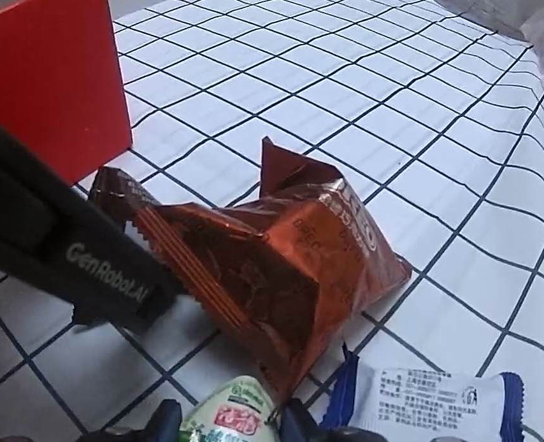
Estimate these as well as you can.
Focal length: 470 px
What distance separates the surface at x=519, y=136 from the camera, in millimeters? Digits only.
289
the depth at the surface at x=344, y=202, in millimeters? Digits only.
164
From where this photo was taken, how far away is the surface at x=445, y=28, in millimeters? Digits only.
434
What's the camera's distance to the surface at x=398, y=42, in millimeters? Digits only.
397
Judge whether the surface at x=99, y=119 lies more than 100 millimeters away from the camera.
yes
